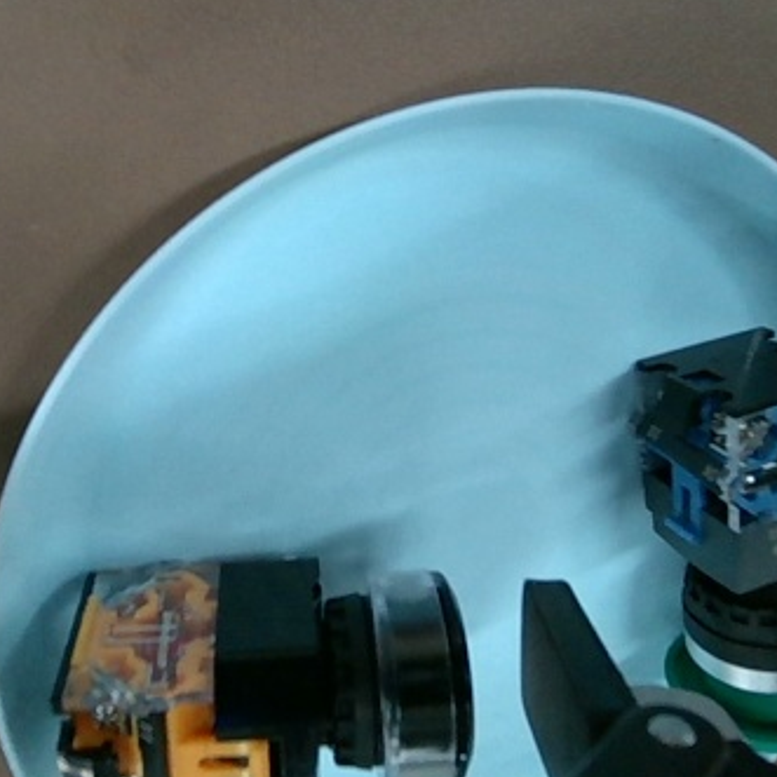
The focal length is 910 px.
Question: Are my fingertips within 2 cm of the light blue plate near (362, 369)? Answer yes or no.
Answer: no

